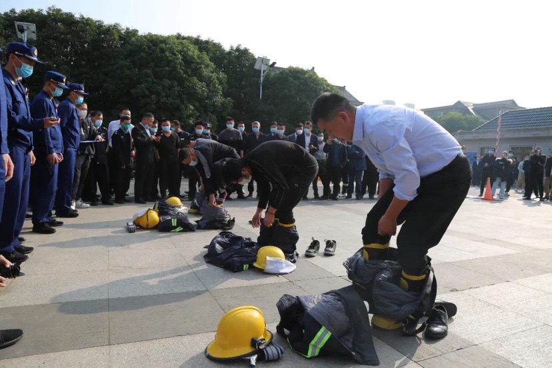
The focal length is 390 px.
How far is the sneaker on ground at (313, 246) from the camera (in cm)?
550.0
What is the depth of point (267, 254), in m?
4.543
